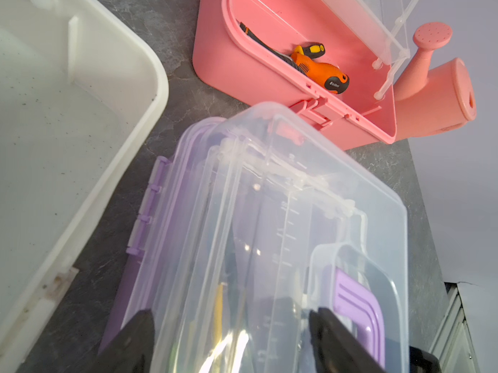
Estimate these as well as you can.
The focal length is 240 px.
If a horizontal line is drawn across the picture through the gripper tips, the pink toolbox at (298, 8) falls above it.
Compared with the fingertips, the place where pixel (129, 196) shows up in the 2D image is higher.
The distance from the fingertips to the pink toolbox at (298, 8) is 0.349 meters.
